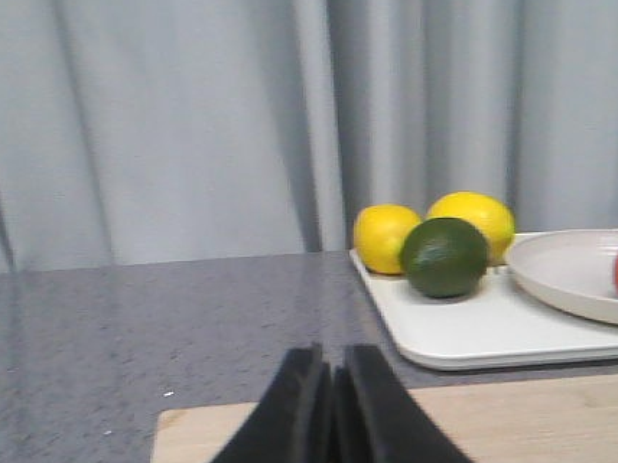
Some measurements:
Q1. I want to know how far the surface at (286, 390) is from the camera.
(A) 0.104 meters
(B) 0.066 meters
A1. (A)

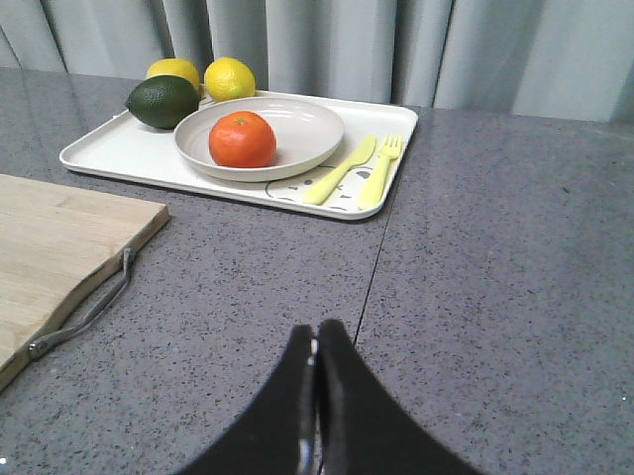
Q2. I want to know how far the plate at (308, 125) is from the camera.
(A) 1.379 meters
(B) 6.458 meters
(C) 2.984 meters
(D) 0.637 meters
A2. (D)

